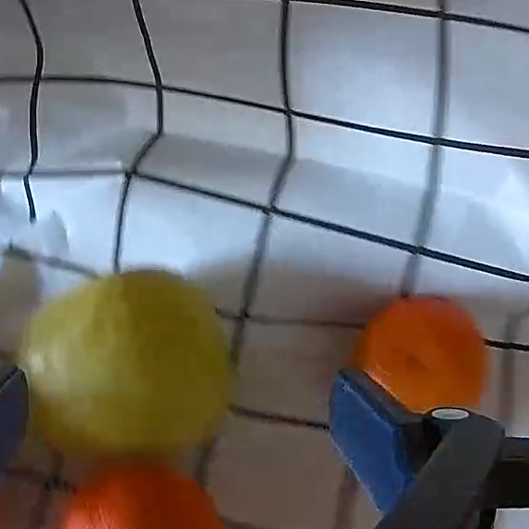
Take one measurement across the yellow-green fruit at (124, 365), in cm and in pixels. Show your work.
Real span ≈ 4.9 cm
Edges: (104, 276), (145, 452)
Span in pixels = √((145 - 104)² + (452 - 276)²) = 181 px
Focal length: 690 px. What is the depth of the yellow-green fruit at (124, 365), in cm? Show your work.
Depth = focal length · real span / span in pixels = 690 · 4.9 / 181 = 18.7 cm
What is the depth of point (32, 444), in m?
0.222
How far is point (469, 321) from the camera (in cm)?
18.7
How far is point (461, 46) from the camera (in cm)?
18.3
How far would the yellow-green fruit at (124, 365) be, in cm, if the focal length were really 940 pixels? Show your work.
Depth = focal length · real span / span in pixels = 940 · 4.9 / 181 = 25.4 cm
